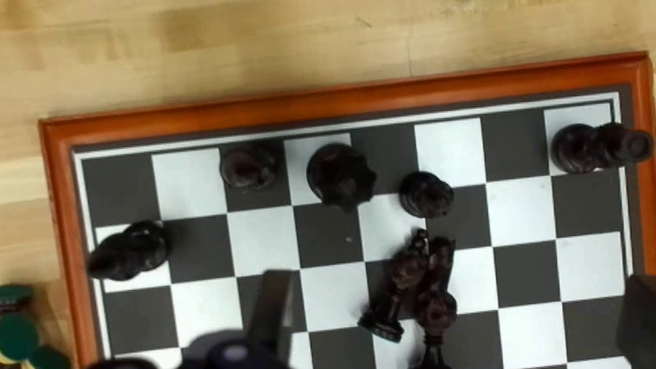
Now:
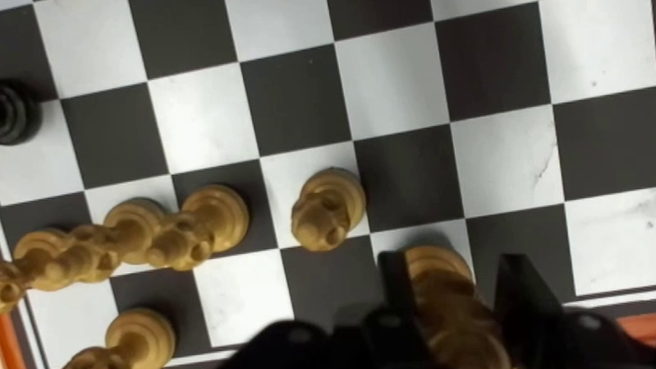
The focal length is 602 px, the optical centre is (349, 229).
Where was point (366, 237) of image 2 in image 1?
out of view
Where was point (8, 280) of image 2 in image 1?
out of view
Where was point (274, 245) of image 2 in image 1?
out of view
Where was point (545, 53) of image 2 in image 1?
out of view
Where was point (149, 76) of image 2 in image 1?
out of view
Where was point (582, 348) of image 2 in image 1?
on the gripper
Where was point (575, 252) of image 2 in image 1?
out of view
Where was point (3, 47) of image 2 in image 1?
out of view
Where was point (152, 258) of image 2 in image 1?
out of view
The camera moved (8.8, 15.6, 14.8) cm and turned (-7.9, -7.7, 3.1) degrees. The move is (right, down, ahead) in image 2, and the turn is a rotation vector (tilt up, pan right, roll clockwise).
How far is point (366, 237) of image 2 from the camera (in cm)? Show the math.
Match in image 1: out of view, so can't triangulate
Estimated depth ≈ 25.9 cm
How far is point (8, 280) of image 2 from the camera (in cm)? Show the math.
Match in image 1: out of view, so can't triangulate
Estimated depth ≈ 22.5 cm
